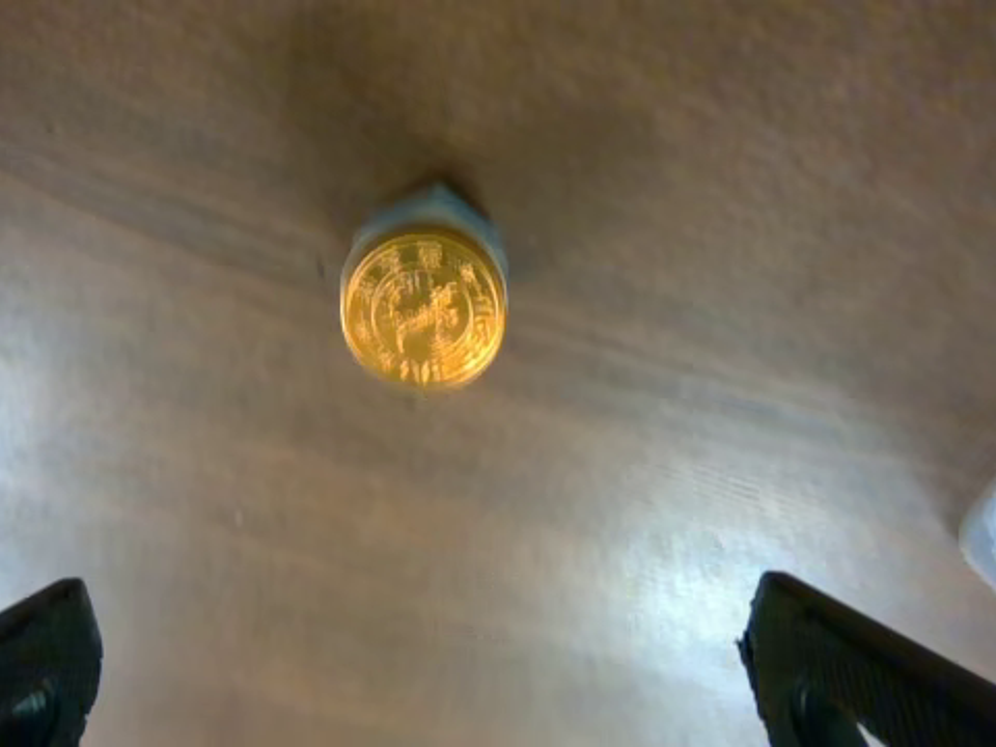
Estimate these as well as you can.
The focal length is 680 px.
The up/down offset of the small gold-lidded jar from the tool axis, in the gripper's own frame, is 26 mm up.
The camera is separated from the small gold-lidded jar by 155 mm.
